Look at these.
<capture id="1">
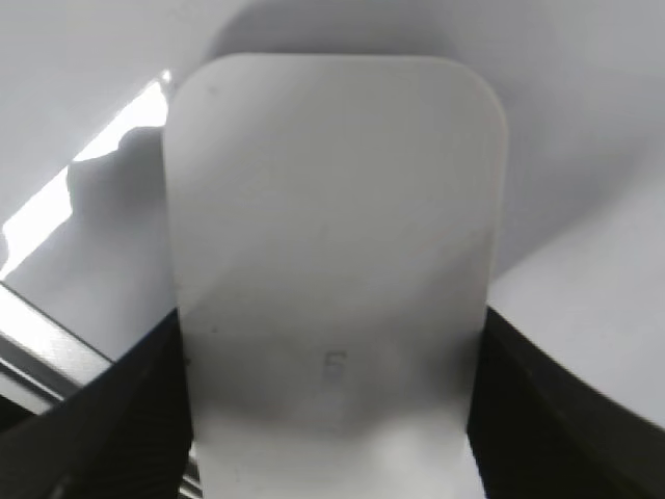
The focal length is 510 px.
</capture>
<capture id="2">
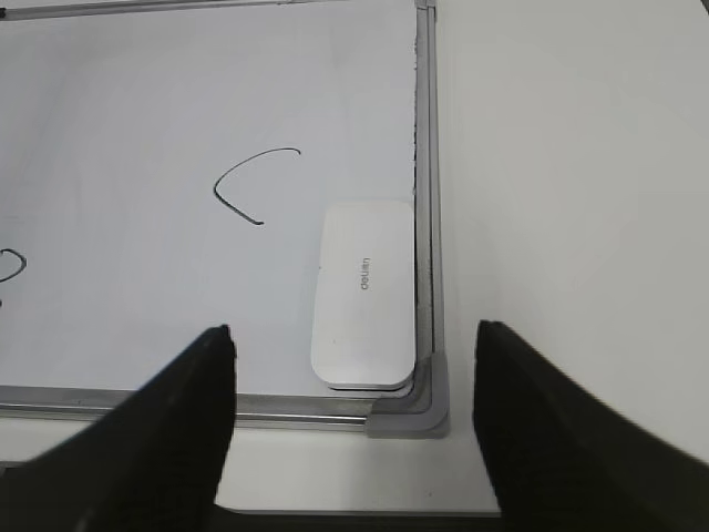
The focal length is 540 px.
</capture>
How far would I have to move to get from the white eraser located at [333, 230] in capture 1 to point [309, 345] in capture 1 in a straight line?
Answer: 2.5 cm
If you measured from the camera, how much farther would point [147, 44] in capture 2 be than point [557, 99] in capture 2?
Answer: 8.4 cm
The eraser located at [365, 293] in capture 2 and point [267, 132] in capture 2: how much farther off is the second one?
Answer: 10.1 cm
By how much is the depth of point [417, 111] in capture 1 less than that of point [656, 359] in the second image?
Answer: 24.4 cm
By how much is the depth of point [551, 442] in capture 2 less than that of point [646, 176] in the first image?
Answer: 6.5 cm
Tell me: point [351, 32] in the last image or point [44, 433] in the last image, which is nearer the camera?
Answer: point [44, 433] in the last image
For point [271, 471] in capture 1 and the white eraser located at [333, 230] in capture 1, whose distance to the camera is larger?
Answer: point [271, 471] in capture 1
